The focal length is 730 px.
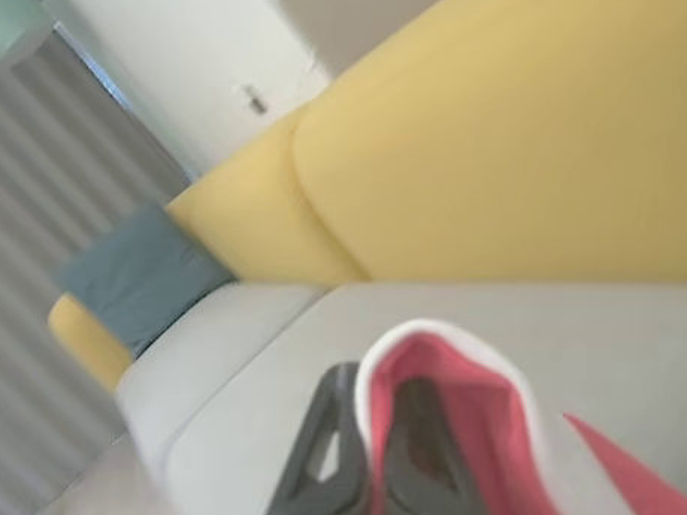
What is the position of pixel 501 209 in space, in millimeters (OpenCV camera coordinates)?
(208, -63, 967)

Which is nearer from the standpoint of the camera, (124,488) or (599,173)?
(599,173)

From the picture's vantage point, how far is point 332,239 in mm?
1607

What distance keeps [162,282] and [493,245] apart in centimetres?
177.5

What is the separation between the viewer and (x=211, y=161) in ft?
10.321

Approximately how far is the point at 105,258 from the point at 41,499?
1.476m

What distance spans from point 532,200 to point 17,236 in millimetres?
3039

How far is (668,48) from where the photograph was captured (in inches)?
23.72

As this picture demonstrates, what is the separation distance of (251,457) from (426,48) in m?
0.615

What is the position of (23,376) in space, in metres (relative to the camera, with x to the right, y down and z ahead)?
(-1.473, 0.552, 3.370)

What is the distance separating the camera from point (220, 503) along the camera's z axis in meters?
1.025

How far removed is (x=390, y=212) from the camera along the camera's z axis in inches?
49.40

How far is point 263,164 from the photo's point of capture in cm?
170.8

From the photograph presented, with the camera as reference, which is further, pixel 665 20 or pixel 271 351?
pixel 271 351

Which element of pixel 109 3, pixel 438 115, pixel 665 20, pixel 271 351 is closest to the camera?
pixel 665 20

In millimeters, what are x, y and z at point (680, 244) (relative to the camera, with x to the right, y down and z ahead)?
(343, -14, 732)

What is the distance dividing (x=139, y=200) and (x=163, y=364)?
1.686m

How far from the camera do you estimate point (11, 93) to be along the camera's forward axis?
11.285ft

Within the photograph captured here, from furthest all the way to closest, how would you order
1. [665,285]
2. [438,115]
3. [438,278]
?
1. [438,278]
2. [438,115]
3. [665,285]

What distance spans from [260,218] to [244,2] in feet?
1.769

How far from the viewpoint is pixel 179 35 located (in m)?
2.382

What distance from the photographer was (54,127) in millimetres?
3490
